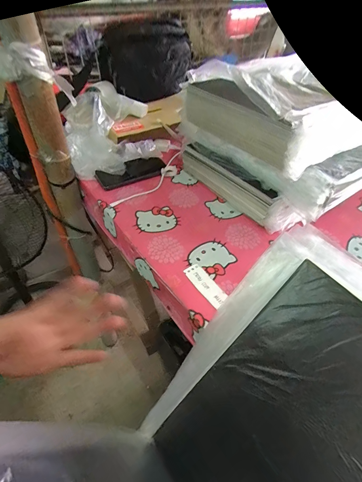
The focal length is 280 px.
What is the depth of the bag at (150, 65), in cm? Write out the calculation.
Endpoints: (97, 57), (192, 57)
True size ≈ 25.1 cm
Size in the image = 192 − 97 = 95 px
Depth = focal length × true size / size in the image = 280 × 25.1 / 95 = 74.0 cm
